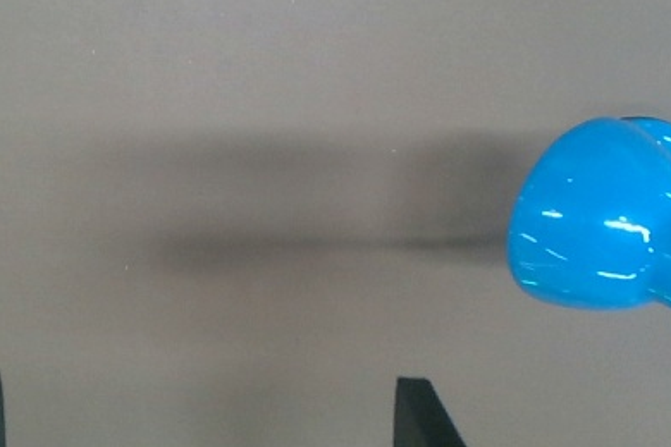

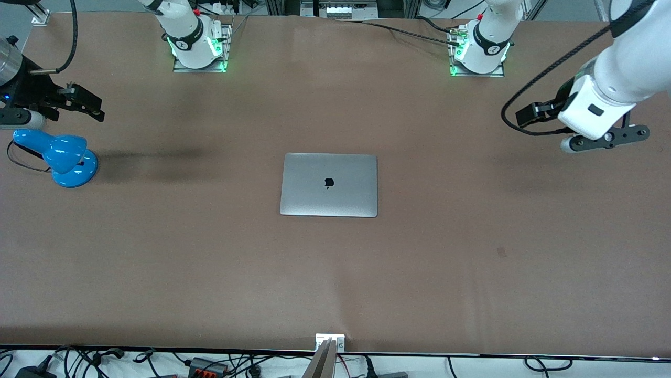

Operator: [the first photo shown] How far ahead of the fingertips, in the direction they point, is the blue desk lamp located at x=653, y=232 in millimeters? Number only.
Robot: 163
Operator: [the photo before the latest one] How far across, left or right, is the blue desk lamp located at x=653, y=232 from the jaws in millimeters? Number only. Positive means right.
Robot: +212
